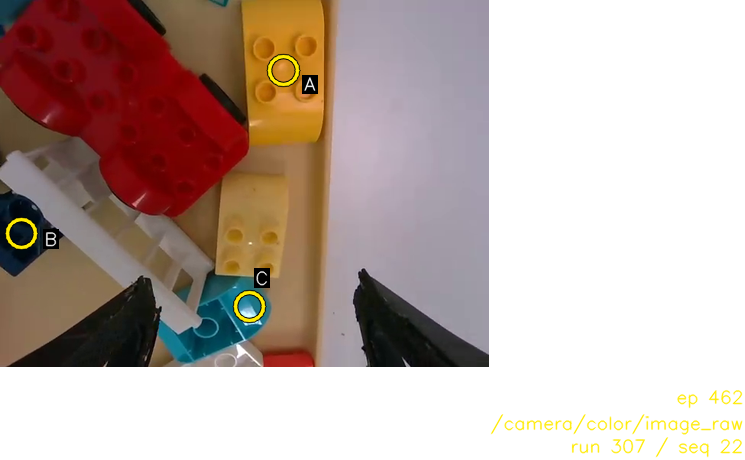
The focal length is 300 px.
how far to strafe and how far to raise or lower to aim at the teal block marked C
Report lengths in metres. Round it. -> left: 0.00m and down: 0.05m
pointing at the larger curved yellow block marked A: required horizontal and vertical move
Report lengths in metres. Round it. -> right: 0.01m and up: 0.06m
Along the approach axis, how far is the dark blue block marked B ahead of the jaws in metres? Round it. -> about 0.03m
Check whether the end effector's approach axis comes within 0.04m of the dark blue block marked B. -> nope
